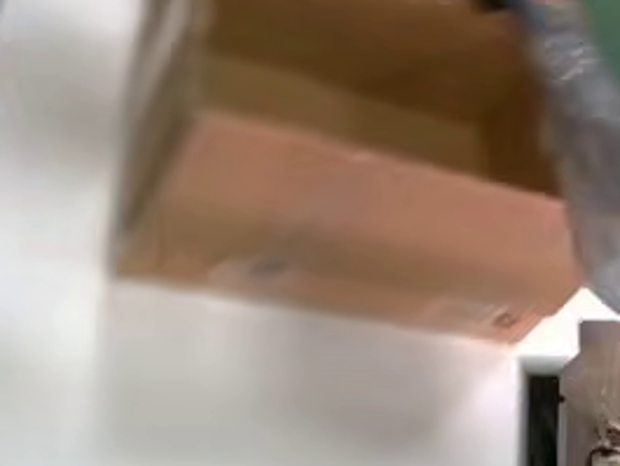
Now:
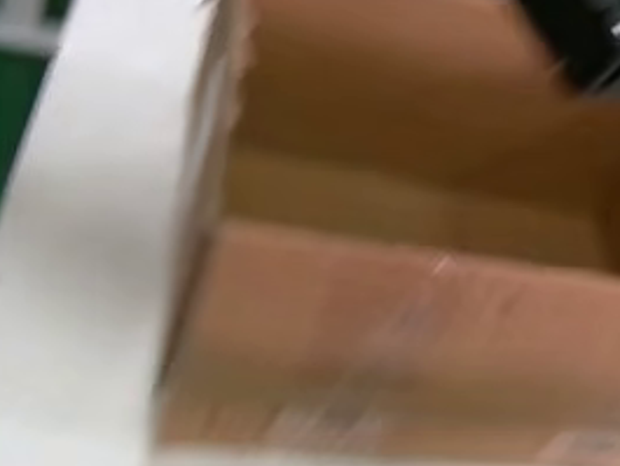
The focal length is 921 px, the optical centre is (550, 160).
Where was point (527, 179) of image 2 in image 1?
[425, 93]
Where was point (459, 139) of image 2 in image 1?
[372, 54]
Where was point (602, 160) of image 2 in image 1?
[490, 85]
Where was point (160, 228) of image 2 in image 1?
[114, 102]
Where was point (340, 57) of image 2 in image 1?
out of view
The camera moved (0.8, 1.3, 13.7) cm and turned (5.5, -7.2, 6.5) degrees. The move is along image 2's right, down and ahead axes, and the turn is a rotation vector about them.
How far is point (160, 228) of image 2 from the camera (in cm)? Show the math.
In image 1: (114, 102)
Lens distortion: small
Corrected for the turn = (114, 102) rotated by (-5.5, 7.2, -6.5) degrees = (249, 232)
Parallax in x = 249 - 160 = 89 px
Pixels from centre = 249 - 550 = -301 px
Depth = (focal length × move right - pixels from centre × move ahead) / parallax = (921 × 0.8 - (-301) × 13.7) / 89 = (736.8 - (-4123.7)) / 89 = 4860.5 / 89 = 54.6 cm
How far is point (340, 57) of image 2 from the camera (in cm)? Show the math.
In image 1: out of view, so can't triangulate
Depth by eye ≈ 59.3 cm
